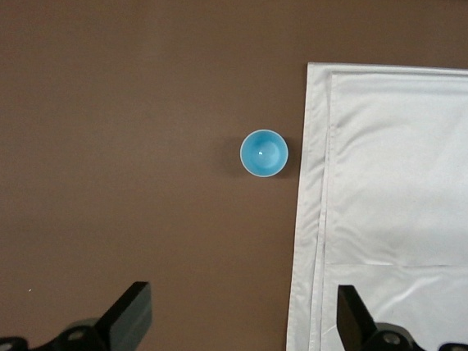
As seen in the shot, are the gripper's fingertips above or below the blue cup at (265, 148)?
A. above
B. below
B

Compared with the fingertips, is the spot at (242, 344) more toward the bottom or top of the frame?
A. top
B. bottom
B

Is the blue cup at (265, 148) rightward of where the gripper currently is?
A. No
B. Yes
B

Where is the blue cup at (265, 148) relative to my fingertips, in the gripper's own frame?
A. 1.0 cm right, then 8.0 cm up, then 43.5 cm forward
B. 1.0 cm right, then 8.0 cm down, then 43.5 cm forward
A

